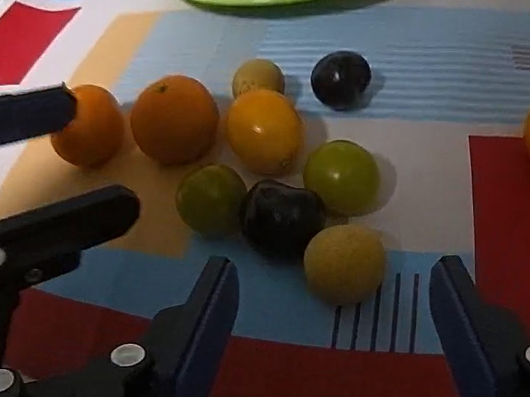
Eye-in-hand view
The true width of the yellowish round fruit at pixel <345, 257> is 2.6 cm.
The actual distance between the orange fruit at pixel <175, 115> and the yellowish round fruit at pixel <345, 257> is close to 9.5 cm.
Of the pair the small orange at pixel <91, 138> and the yellowish round fruit at pixel <345, 257>, the one farther out is the small orange.
